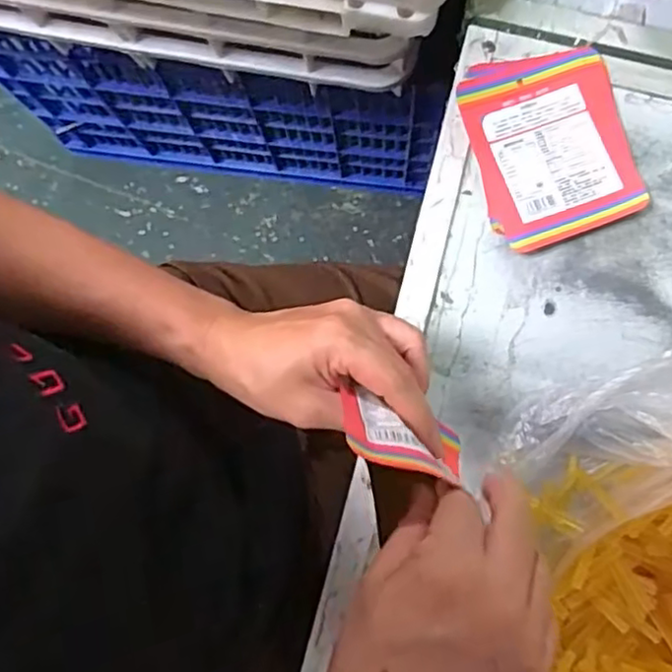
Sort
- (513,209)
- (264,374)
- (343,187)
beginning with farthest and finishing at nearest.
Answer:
1. (343,187)
2. (513,209)
3. (264,374)

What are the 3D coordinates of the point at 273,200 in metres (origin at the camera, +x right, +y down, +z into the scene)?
(-0.111, -0.248, 1.170)

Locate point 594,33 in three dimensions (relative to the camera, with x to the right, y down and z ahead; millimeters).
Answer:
(215, -251, 503)

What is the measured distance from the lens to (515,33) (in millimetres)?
510

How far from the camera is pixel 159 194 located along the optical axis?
1172 millimetres

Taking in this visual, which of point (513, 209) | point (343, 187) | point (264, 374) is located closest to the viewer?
point (264, 374)

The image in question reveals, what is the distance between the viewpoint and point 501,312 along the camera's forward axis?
489 mm

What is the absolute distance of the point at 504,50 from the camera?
51.2cm

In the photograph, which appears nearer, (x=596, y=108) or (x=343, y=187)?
(x=596, y=108)

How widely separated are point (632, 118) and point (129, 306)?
0.41 meters

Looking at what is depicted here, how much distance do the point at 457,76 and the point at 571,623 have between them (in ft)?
1.34

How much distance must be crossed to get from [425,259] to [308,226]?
2.292 ft

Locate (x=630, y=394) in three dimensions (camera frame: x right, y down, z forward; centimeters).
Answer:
(20.5, 4.0, 44.1)

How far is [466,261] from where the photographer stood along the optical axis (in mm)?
498

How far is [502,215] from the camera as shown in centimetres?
48.3

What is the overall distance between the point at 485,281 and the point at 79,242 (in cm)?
28.6

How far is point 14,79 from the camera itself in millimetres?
921

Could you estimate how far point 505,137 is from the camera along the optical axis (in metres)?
0.48

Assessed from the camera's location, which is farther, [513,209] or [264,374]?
[513,209]

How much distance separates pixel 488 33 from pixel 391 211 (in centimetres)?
63.7

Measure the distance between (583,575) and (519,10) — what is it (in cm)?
43.4

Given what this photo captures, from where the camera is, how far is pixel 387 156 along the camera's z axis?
99.6 centimetres
